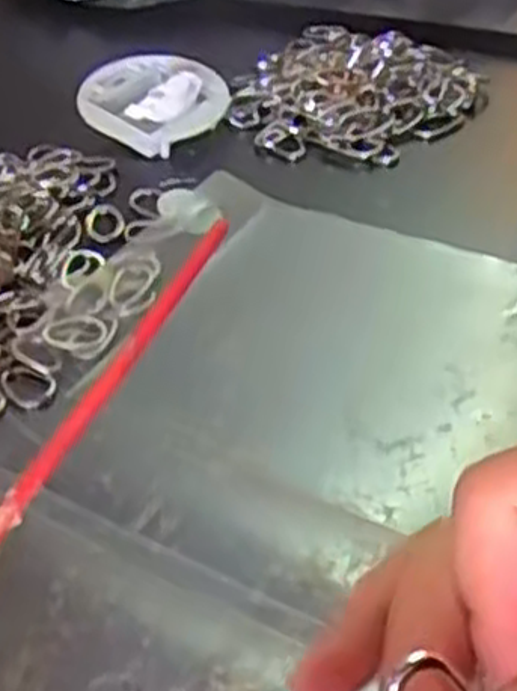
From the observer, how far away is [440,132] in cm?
60.7

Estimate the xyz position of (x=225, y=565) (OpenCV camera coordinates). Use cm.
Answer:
(-1.2, 7.6, 38.5)

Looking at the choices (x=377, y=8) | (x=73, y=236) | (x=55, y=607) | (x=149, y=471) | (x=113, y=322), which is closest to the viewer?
(x=55, y=607)

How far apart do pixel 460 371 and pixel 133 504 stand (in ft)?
0.480

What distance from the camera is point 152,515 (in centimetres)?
40.7

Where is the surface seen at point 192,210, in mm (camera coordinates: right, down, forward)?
(-35, -70, 551)

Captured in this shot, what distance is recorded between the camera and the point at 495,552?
7.84 inches

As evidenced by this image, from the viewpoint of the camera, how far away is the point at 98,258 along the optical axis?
0.533 metres

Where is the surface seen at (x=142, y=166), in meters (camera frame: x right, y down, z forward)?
(-0.067, -0.103, 0.612)

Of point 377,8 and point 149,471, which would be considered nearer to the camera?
point 149,471

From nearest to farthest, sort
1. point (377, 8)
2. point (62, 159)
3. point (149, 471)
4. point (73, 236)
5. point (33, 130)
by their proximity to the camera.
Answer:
point (149, 471) < point (73, 236) < point (62, 159) < point (377, 8) < point (33, 130)

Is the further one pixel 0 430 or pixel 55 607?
pixel 0 430

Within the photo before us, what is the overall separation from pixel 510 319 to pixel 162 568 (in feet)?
0.612

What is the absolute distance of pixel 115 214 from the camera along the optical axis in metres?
0.567

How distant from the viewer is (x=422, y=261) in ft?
1.675

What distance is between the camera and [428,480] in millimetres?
402

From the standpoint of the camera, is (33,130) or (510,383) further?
(33,130)

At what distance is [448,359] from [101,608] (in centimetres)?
18.1

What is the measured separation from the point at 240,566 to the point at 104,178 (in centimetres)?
28.2

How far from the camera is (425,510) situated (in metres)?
0.394

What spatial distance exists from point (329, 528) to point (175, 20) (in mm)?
498

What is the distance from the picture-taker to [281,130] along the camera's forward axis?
1.995 ft

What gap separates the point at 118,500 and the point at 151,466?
0.063ft
